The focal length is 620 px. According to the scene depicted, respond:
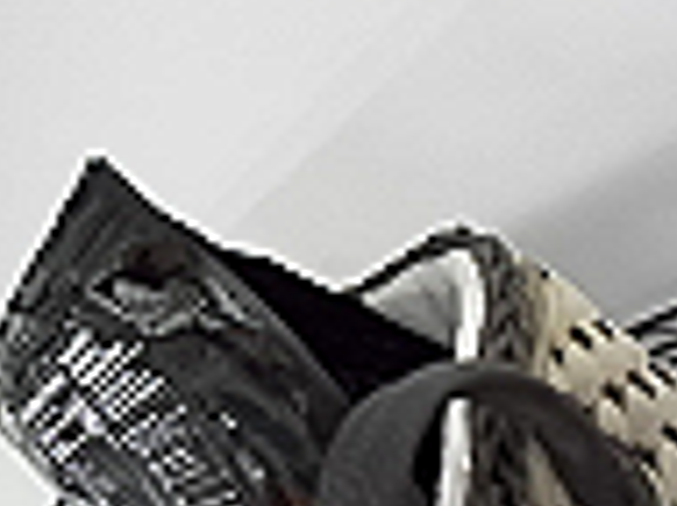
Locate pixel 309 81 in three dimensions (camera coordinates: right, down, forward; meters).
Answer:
(-0.020, -0.116, 0.424)

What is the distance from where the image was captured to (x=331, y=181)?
18.64 inches

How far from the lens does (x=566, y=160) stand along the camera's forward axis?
1.373ft

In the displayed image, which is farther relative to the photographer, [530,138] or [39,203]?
[39,203]

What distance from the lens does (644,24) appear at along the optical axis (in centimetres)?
36.0

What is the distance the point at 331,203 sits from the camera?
485 mm

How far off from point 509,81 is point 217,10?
7.52 inches

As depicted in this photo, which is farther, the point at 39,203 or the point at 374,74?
the point at 39,203

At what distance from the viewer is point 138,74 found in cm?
46.0

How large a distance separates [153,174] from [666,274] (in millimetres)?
385

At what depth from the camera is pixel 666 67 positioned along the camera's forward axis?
0.370 metres

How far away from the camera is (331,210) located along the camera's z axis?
48.9cm

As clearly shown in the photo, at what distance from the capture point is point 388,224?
0.485 m

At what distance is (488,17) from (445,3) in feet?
0.083

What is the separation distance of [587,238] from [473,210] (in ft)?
0.243

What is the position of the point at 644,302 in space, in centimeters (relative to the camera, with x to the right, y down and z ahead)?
(20.6, 3.4, 47.0)
